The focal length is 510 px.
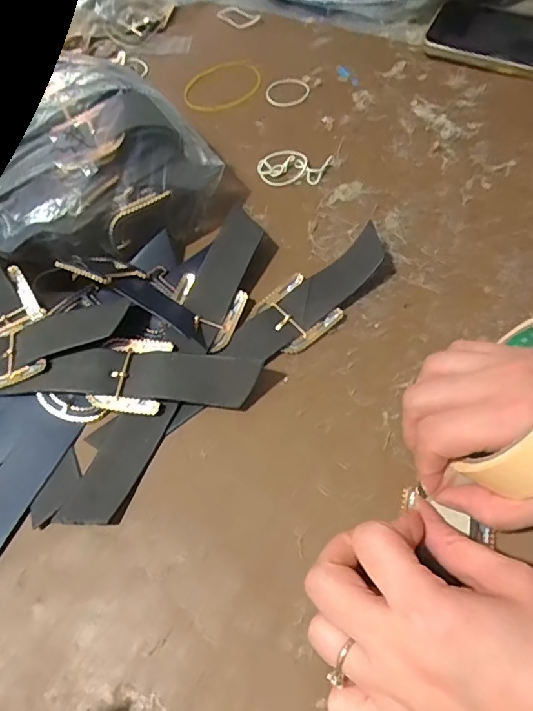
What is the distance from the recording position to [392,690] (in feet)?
0.67

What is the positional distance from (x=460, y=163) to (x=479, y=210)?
0.165 feet

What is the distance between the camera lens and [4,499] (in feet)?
0.97

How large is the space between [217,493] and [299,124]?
0.33 metres

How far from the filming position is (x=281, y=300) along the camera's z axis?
13.61 inches

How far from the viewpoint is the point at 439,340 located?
325 millimetres

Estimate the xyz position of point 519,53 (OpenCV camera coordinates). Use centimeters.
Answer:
(25.7, -30.8, 51.5)

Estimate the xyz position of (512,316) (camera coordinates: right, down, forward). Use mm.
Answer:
(159, -25, 327)

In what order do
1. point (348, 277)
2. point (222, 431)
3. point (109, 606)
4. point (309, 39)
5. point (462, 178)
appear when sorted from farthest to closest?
point (309, 39) → point (462, 178) → point (348, 277) → point (222, 431) → point (109, 606)

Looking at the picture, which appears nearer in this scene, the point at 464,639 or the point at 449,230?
the point at 464,639

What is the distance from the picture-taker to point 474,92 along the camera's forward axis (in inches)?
17.33

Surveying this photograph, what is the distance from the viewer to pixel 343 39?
1.624ft

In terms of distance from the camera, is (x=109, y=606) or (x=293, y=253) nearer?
(x=109, y=606)

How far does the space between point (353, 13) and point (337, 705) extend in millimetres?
577

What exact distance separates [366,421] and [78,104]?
0.961 feet

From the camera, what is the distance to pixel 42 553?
27.9 centimetres

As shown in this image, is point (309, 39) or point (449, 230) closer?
point (449, 230)

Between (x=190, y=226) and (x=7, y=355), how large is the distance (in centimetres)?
15.6

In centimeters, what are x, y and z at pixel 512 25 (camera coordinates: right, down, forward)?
(23.5, -31.5, 48.3)

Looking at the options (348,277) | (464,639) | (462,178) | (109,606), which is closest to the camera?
(464,639)

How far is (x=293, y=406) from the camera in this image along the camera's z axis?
308 millimetres

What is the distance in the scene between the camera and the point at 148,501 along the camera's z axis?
0.28 metres

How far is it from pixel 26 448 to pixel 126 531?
0.08m
